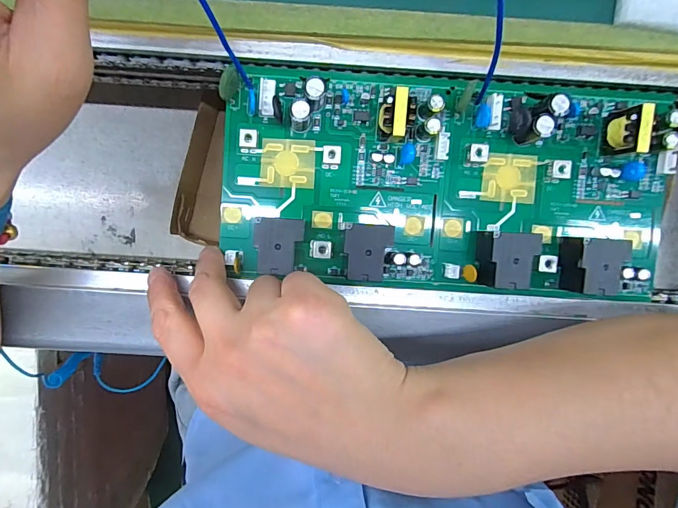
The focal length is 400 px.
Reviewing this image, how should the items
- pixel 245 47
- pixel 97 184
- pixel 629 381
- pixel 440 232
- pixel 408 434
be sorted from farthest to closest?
pixel 97 184 > pixel 440 232 > pixel 245 47 > pixel 629 381 > pixel 408 434

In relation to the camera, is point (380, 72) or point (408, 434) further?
point (380, 72)

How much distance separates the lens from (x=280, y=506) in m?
0.220

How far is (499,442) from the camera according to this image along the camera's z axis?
157 millimetres

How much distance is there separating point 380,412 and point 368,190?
0.130 m

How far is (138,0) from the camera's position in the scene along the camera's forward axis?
0.204 m

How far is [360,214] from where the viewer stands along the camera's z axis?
9.44 inches

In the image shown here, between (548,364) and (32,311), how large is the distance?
25.9 centimetres

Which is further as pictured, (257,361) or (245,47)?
(245,47)

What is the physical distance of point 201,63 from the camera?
0.227 meters

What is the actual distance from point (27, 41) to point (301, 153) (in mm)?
142

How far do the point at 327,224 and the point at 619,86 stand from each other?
0.617 feet

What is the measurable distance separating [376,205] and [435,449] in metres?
0.135

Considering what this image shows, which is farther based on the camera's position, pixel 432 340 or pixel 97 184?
pixel 97 184

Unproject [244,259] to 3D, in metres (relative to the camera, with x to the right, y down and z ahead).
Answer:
(-0.057, 0.003, 0.234)

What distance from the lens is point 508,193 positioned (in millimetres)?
250

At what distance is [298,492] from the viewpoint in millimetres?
226

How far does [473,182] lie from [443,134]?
3.4 centimetres

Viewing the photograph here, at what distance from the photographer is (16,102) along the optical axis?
4.50 inches

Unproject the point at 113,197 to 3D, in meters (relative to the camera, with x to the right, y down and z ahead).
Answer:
(-0.190, -0.048, 0.318)

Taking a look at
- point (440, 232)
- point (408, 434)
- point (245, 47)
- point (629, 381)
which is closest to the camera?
point (408, 434)

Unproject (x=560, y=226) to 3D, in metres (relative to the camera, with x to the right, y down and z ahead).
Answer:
(0.129, -0.016, 0.256)

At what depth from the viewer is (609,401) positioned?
6.63 inches
